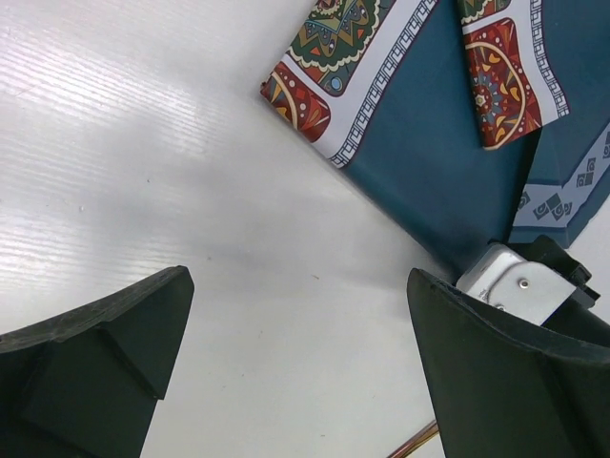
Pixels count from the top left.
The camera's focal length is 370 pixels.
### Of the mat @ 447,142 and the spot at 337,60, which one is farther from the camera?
The mat @ 447,142 is further.

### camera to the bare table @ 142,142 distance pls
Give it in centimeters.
24.0 centimeters.

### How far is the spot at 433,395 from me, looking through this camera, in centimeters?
11.9 centimeters, roughly.

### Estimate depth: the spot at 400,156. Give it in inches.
Looks like 12.5 inches.

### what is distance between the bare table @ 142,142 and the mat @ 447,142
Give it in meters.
The distance is about 0.252 meters.

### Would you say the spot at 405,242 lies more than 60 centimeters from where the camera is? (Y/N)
N

